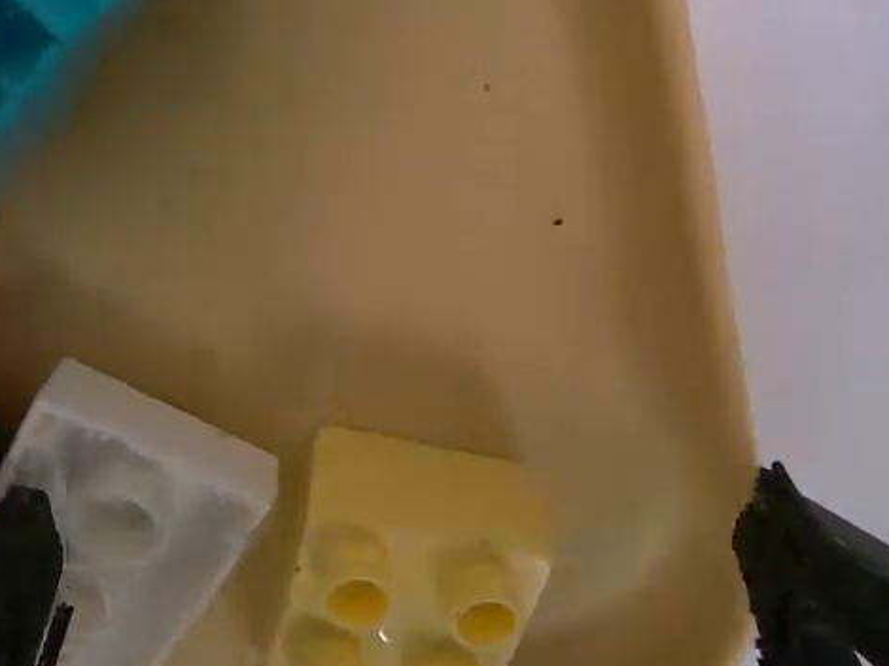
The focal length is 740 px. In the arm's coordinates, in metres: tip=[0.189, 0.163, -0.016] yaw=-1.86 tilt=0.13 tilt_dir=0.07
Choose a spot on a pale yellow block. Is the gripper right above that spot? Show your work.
Pale yellow block: pixel (418, 568)
Where the gripper would land: (388, 530)
Error right in the image ~ 0.004 m
Error up in the image ~ -0.005 m
Image right, in the arm's axes = (cos(yaw), sin(yaw)) = (cos(-1.86), sin(-1.86)) = (-0.285, -0.958)
Image up, in the arm's axes = (-sin(yaw), cos(yaw)) = (0.958, -0.285)
Move = error right * image right + error up * image up = 0.004 * (-0.285, -0.958) + (-0.005) * (0.958, -0.285) = (-0.006, -0.002) m
Target = tip + move = (0.189, 0.163) + (-0.006, -0.002) = (0.183, 0.161) m
Length of the move = sqrt((-0.006)**2 + (-0.002)**2) = 0.006 m
Lined up (within 0.02 m)? 0.006 < 0.02, so yes
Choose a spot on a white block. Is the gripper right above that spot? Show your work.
White block: pixel (123, 528)
Where the gripper would land: (388, 530)
Error right in the image ~ -0.034 m
Error up in the image ~ 0.000 m
Image right, in the arm's axes = (cos(yaw), sin(yaw)) = (cos(-1.86), sin(-1.86)) = (-0.285, -0.958)
Image up, in the arm's axes = (-sin(yaw), cos(yaw)) = (0.958, -0.285)
Move = error right * image right + error up * image up = -0.034 * (-0.285, -0.958) + 0.000 * (0.958, -0.285) = (0.010, 0.033) m
Target = tip + move = (0.189, 0.163) + (0.010, 0.033) = (0.199, 0.196) m
Length of the move = sqrt(0.010**2 + 0.033**2) = 0.034 m
Lined up (within 0.02 m)? 0.034 >= 0.02, so no
